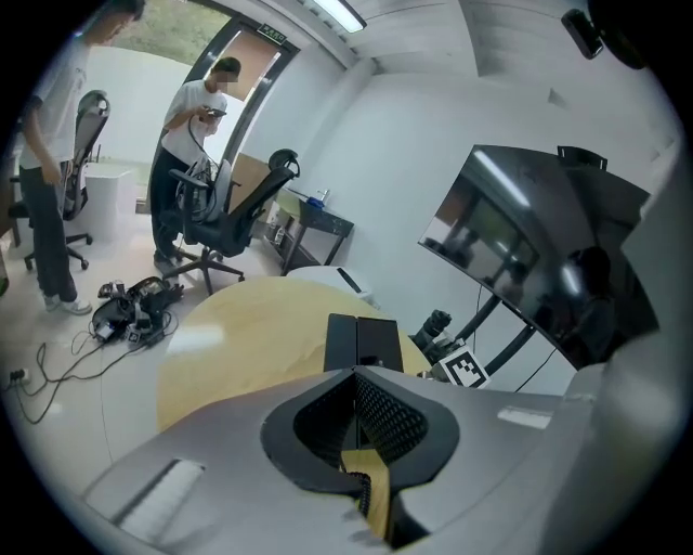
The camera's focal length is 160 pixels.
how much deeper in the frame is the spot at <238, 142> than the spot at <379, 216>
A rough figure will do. Estimated 211 millimetres.
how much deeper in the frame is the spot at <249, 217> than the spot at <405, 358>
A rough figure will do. Estimated 461 millimetres.
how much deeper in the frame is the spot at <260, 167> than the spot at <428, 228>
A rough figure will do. Estimated 674 millimetres.
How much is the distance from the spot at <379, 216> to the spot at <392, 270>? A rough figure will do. That's roughly 422 millimetres.
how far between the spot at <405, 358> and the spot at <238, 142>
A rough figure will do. Looks like 2521 millimetres.
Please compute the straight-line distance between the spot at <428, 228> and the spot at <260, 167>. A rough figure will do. approx 1807 millimetres
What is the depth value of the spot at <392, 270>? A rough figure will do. It's about 1115 millimetres away.
